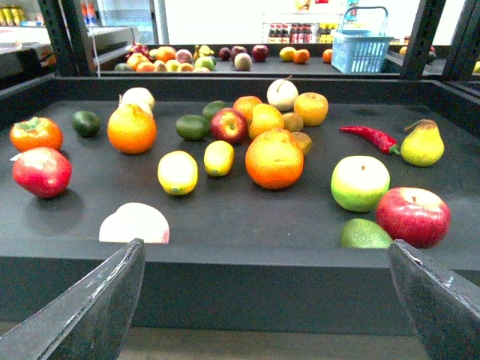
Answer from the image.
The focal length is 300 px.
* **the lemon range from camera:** 476mm
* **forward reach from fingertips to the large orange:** 360mm
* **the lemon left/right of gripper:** left
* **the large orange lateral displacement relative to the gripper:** 48mm to the right
